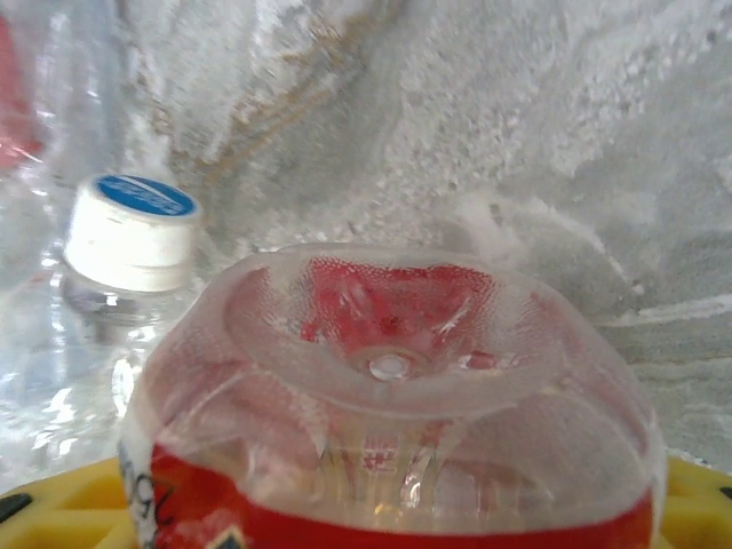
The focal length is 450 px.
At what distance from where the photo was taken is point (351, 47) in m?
0.117

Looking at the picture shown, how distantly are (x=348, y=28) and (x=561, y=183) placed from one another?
0.068m

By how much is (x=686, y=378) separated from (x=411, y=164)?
3.04 inches

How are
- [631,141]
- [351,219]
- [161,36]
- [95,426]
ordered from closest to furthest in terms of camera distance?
[631,141], [351,219], [161,36], [95,426]

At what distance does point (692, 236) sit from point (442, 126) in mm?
58

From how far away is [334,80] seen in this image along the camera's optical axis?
121 millimetres

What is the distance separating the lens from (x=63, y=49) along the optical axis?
7.03 inches

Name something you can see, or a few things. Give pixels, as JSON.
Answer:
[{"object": "clear bottle", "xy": [389, 389]}]

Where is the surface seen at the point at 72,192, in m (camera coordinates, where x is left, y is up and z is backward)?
(0.126, 0.035, -0.190)

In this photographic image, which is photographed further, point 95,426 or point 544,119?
point 95,426

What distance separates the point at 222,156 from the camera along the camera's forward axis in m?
0.145

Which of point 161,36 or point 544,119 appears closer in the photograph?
point 544,119

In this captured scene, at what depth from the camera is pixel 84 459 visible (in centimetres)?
21.4

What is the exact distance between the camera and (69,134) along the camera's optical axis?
0.607ft

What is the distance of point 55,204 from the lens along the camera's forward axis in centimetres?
19.7

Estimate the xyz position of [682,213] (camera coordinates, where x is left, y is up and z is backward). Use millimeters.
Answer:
(-62, 12, -88)

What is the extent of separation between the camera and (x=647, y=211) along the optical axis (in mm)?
91

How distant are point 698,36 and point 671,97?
0.011 meters
